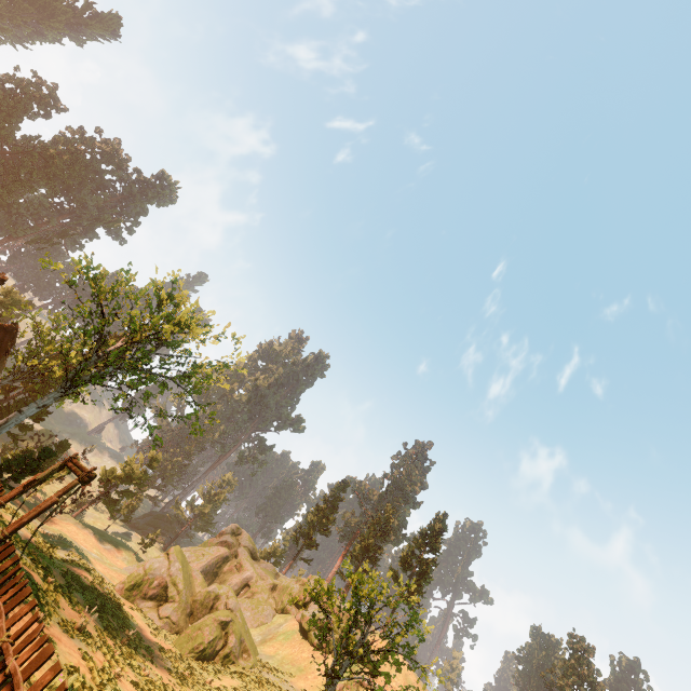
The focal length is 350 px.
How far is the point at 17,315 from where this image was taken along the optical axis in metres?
61.4

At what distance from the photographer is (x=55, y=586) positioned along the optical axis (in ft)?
52.9

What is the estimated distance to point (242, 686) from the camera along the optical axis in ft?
76.5

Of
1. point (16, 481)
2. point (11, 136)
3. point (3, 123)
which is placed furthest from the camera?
point (11, 136)

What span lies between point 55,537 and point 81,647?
2462 cm

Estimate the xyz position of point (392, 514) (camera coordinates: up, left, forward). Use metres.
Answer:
(-27.31, -7.59, 55.84)

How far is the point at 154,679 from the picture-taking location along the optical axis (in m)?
16.8

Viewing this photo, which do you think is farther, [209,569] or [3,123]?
[3,123]

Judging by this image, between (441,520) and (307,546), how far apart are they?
1963 centimetres

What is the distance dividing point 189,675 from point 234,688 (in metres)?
3.15

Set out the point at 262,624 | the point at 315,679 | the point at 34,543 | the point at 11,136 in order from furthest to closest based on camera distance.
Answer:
the point at 11,136
the point at 262,624
the point at 315,679
the point at 34,543

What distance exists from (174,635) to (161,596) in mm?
3362

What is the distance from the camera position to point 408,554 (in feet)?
142

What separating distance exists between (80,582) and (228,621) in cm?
1224

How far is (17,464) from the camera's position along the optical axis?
1903 cm

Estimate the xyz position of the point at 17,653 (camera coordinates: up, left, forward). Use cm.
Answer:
(-690, 733, 773)

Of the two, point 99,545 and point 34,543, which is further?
point 99,545

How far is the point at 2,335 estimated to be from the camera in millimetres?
28672

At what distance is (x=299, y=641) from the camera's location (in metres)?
32.9

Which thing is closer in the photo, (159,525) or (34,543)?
(34,543)

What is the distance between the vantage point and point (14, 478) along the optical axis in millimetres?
19016

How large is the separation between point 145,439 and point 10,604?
247 feet

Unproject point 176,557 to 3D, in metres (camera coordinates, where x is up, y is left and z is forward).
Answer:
(-19.53, 15.55, 31.80)
